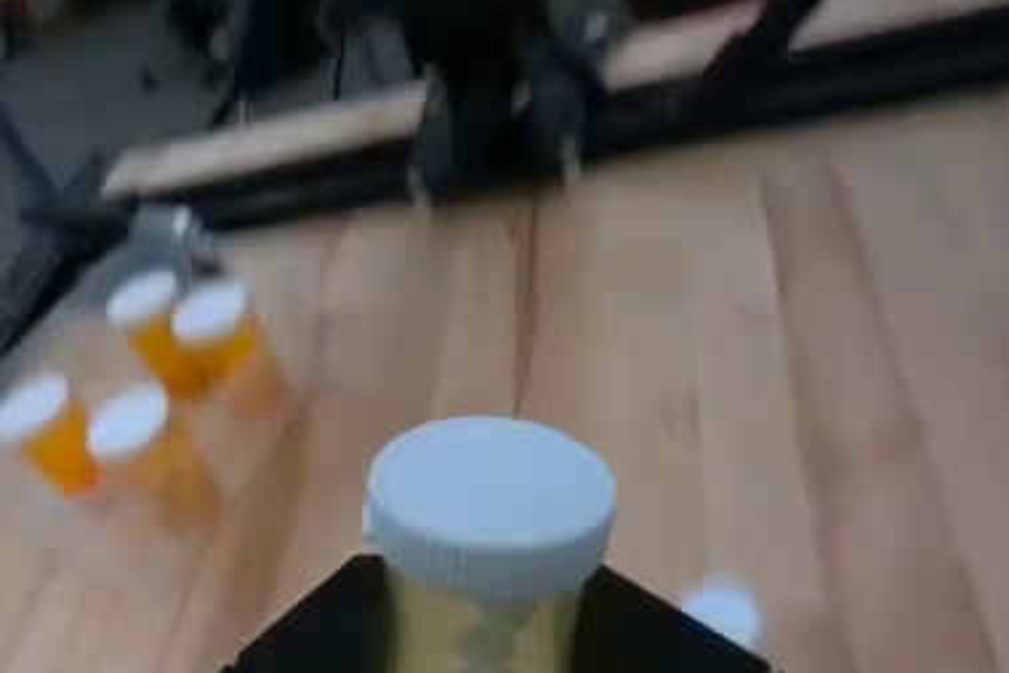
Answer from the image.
### I'm curious how wide the white cap at 491,488 is.
a. 2.5 cm b. 26.0 cm c. 5.5 cm d. 11.9 cm
a. 2.5 cm

### Give me the depth of the white cap at 491,488.
a. 4.0 cm b. 8.8 cm
b. 8.8 cm

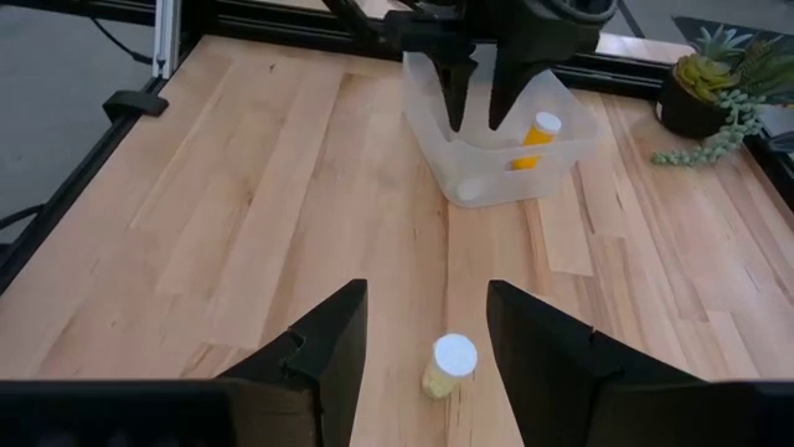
### Give me the depth of the white cap at 453,348.
a. 14.4 cm b. 5.1 cm c. 8.6 cm d. 24.3 cm
d. 24.3 cm

